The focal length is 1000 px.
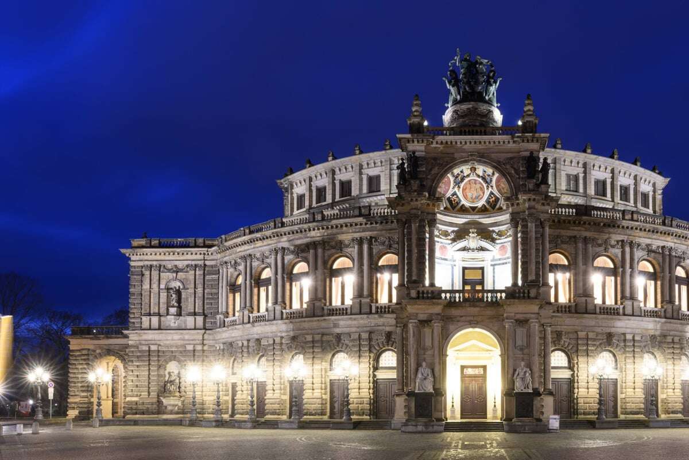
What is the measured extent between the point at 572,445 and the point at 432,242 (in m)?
19.6

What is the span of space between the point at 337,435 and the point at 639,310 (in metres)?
27.3

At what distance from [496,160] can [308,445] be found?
25332 mm

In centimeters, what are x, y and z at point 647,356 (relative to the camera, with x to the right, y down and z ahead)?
(2209, 918, 7256)

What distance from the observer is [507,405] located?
60531mm

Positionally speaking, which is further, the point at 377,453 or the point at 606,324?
the point at 606,324

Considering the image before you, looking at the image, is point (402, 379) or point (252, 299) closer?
point (402, 379)

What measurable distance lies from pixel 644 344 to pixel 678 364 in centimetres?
354

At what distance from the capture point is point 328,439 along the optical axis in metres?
53.1

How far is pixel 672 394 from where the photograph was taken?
7238 centimetres

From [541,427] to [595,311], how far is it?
14.5 metres

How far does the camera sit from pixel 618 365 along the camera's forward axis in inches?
2805

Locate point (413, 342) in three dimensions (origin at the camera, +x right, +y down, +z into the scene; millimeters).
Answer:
(4214, 6930, 61219)

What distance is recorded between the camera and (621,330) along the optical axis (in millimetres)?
71438

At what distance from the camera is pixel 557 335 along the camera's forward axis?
230 ft

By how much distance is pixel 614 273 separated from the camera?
239ft

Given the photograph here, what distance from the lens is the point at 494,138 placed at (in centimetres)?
6375

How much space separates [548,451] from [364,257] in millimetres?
31561

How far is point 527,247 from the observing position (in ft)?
207

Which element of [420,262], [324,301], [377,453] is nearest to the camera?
[377,453]

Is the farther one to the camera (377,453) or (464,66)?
(464,66)

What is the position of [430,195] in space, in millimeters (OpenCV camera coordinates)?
(5519, -2182, 63656)

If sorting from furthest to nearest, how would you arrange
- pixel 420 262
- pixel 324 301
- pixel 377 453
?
pixel 324 301 > pixel 420 262 > pixel 377 453
